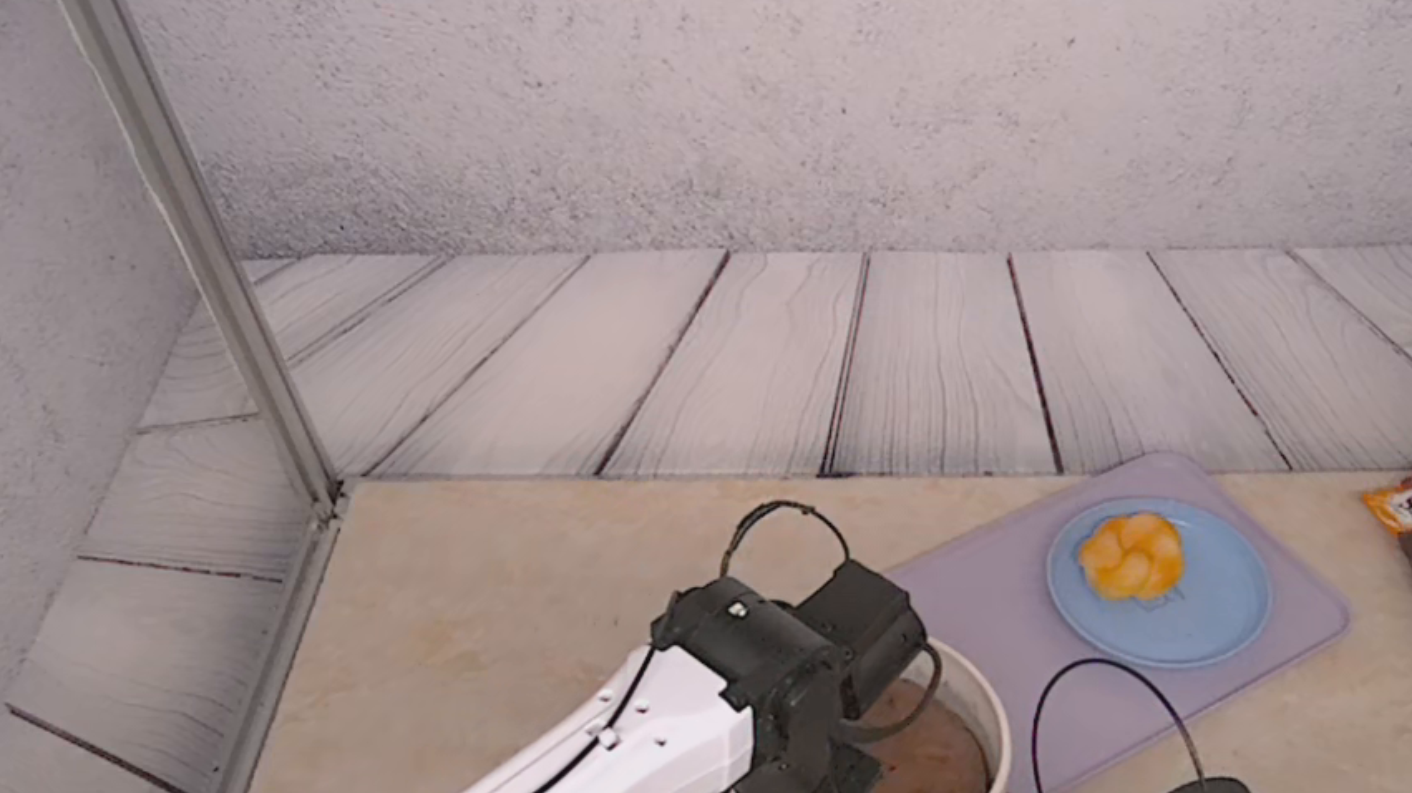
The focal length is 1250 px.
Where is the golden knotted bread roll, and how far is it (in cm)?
(1132, 558), 112.3 cm
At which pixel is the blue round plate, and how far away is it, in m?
(1218, 608), 1.126 m
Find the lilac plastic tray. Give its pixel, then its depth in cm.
(1296, 612), 111.9 cm
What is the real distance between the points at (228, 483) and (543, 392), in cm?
28.7
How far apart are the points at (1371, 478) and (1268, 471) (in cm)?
9.7
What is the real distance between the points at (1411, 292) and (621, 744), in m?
0.894
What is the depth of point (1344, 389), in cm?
119.5
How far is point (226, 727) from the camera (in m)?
1.103
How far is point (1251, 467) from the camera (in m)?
1.265
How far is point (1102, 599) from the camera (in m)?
1.123
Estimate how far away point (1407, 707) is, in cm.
105.9
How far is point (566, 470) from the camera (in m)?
1.264
